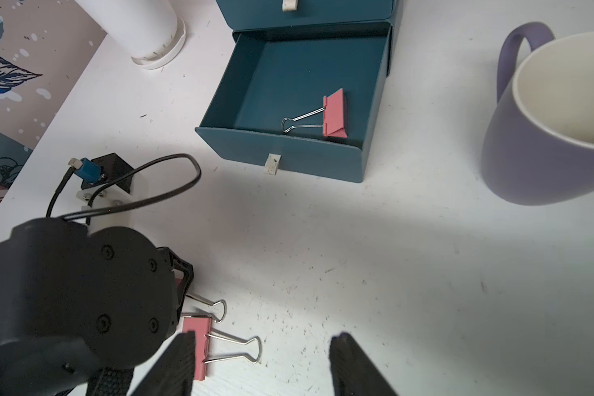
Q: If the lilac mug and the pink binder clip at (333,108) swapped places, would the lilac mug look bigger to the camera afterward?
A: no
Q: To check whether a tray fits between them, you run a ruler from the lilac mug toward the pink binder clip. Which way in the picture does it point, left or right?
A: left
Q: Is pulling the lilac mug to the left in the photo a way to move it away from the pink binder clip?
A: no
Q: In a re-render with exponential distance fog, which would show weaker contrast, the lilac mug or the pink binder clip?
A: the pink binder clip
